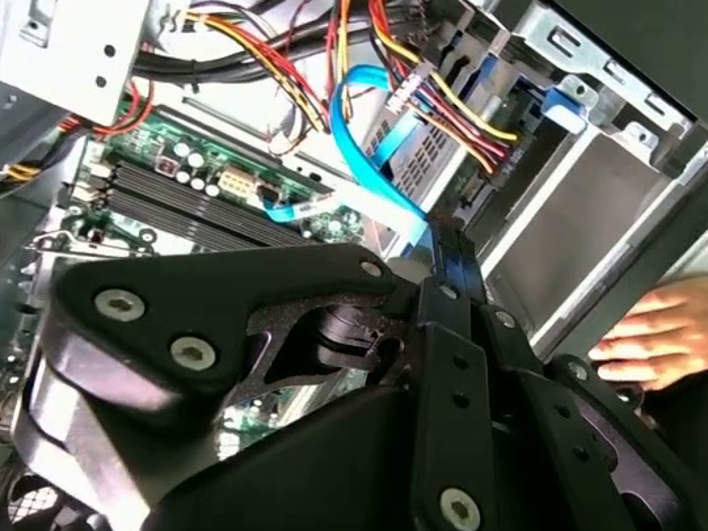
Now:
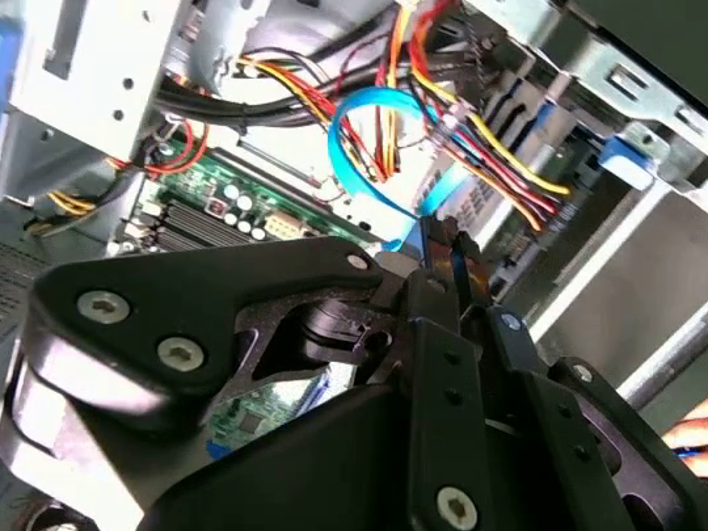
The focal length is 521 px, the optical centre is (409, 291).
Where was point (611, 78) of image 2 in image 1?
[552, 38]
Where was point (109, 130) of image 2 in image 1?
[91, 97]
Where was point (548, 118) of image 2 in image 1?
[493, 71]
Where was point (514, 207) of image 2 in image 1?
[469, 153]
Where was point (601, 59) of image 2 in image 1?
[543, 22]
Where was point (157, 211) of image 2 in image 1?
[107, 173]
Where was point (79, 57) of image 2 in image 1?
[58, 23]
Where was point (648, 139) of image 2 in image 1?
[581, 89]
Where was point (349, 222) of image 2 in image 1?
[300, 174]
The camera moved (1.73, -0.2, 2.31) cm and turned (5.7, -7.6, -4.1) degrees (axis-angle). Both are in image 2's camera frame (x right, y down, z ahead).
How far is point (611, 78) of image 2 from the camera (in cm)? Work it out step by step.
Match in image 1: (552, 38)
Lens distortion: small
With the camera's turn undone = (552, 38) rotated by (-5.7, 7.6, 4.1) degrees = (638, 102)
Shift in x = 638 - 611 = 27 px
Pixels from centre = 638 - 409 = 229 px
Depth = (focal length * move right - pixels from centre * move ahead) / shift = (521 * 1.73 - 229 * 2.31) / 27 = (901.33 - 528.99) / 27 = 372.34 / 27 = 13.8 cm
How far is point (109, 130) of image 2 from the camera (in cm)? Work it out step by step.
Match in image 1: (91, 97)
Lens distortion: small
With the camera's turn undone = (91, 97) rotated by (-5.7, 7.6, 4.1) degrees = (198, 147)
Shift in x = 198 - 109 = 89 px
Pixels from centre = 198 - 409 = -211 px
Depth = (focal length * move right - pixels from centre * move ahead) / shift = (521 * 1.73 - (-211) * 2.31) / 89 = (901.33 - (-487.41)) / 89 = 1388.74 / 89 = 15.6 cm
